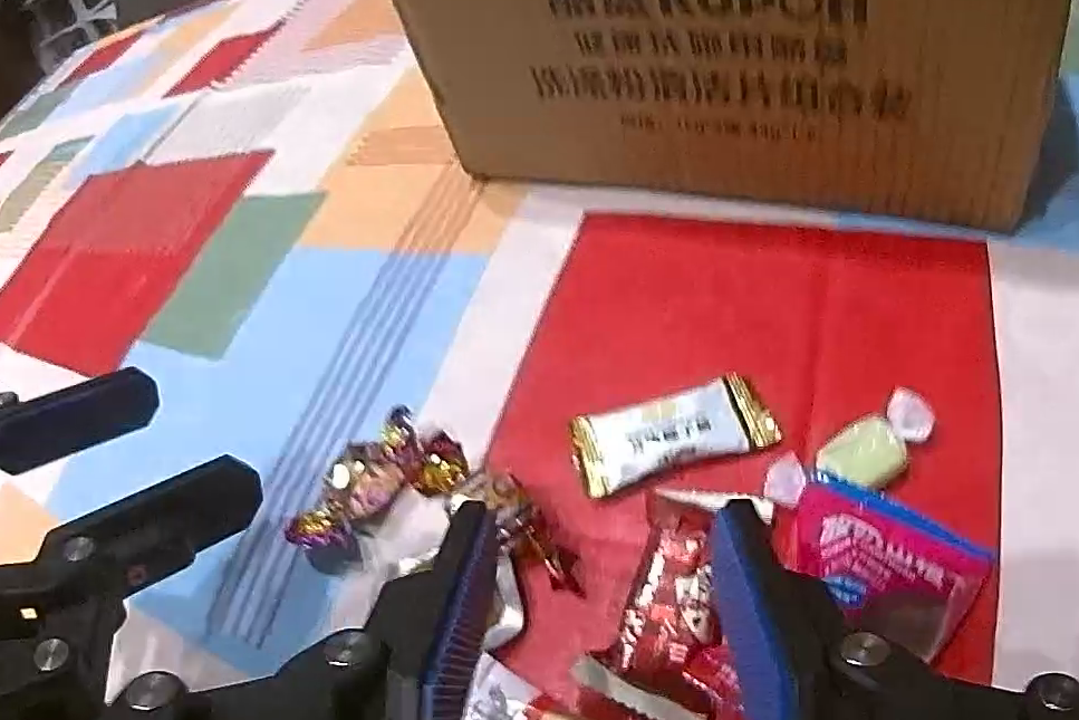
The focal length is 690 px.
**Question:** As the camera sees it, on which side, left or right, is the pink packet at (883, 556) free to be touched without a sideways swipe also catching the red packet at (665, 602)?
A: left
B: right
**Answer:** B: right

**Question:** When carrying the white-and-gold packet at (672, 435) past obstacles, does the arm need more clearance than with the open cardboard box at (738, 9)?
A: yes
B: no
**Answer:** B: no

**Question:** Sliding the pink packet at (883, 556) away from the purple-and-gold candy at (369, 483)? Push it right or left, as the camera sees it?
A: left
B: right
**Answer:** B: right

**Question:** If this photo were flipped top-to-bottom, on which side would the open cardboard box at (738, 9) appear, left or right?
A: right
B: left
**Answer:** A: right

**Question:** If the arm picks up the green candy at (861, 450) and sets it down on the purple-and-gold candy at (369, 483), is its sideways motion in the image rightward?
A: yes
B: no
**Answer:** B: no

